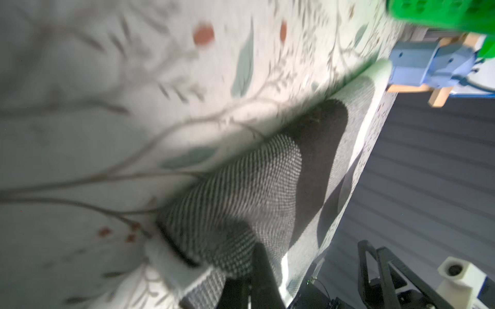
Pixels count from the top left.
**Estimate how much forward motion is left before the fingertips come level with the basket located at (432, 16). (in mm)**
140 millimetres

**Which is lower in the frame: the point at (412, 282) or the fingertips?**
the point at (412, 282)

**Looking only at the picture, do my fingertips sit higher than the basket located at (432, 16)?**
no

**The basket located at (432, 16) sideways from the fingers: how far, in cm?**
17.6 centimetres to the right

